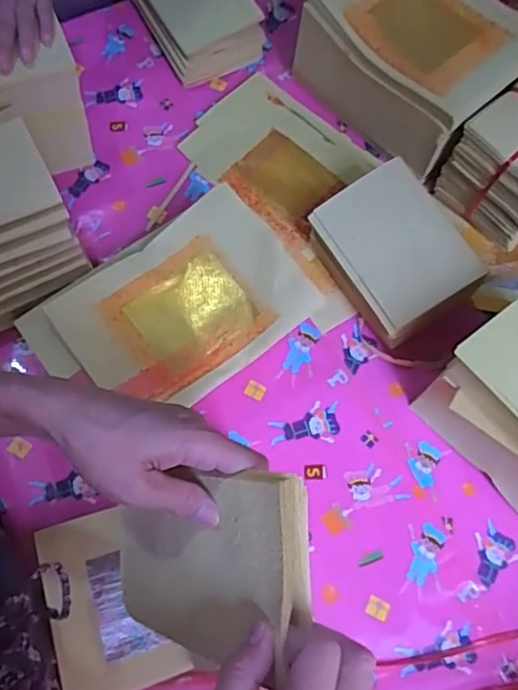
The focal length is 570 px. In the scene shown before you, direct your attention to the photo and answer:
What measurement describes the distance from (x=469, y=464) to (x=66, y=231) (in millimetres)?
496

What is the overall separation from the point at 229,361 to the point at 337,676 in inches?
12.50

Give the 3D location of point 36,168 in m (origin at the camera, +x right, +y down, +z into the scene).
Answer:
(-0.227, -0.180, 0.569)

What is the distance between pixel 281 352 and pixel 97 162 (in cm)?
33.6

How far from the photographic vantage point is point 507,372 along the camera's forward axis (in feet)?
1.594

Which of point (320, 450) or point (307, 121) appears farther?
point (307, 121)

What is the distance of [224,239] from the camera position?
577mm

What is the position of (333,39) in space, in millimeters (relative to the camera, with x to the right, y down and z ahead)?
(84, -350, 658)

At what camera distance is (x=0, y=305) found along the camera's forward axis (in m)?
0.591

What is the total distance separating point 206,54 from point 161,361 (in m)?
0.423

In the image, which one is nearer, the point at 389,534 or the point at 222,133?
the point at 389,534

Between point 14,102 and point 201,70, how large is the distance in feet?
0.872

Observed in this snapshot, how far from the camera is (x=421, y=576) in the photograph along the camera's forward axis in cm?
58.6

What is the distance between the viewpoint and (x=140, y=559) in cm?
38.8

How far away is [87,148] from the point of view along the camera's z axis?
672 mm

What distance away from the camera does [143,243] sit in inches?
23.15

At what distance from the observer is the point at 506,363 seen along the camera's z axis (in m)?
0.488

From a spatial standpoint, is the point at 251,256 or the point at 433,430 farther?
the point at 433,430

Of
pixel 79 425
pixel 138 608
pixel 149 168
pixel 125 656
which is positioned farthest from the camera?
pixel 149 168

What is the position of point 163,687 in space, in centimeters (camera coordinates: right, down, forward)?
(-9.0, 32.0, 53.1)

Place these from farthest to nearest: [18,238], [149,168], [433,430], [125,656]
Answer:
[149,168], [433,430], [18,238], [125,656]

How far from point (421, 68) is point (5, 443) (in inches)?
23.66

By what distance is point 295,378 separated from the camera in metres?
0.643
